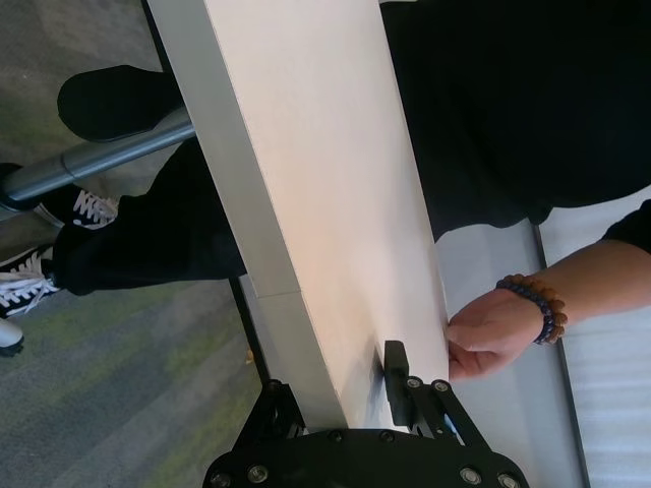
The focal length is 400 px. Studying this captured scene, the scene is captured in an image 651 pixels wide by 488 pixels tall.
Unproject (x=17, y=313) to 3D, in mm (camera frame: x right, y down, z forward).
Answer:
(-555, 121, 716)

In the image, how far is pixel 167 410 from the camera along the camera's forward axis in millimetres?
1037

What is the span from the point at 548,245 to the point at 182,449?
112.6 centimetres

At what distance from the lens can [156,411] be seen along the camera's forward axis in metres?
1.003

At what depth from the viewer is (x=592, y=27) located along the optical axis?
1.287 feet

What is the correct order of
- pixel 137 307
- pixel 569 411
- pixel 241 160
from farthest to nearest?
1. pixel 569 411
2. pixel 137 307
3. pixel 241 160

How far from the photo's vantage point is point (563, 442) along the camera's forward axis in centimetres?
119.7

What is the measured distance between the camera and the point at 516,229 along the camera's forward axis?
1.121 meters

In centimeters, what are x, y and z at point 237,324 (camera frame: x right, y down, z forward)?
(-30.7, 27.4, 140.0)

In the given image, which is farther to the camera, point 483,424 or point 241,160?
point 483,424

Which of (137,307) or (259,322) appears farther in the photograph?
(259,322)

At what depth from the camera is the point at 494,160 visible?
18.82 inches

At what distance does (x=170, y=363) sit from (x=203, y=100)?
1.114m

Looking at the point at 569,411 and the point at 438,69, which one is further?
the point at 569,411

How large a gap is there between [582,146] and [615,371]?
0.947 m

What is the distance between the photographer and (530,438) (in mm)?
1234

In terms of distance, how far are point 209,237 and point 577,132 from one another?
51.0cm

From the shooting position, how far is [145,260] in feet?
2.138

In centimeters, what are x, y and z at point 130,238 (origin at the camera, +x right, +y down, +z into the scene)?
(-32.0, -1.3, 65.6)

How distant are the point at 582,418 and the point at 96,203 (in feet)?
4.679

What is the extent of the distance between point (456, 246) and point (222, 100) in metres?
1.171

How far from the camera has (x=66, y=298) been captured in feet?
2.796

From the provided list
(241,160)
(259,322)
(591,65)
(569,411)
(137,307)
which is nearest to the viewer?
(241,160)
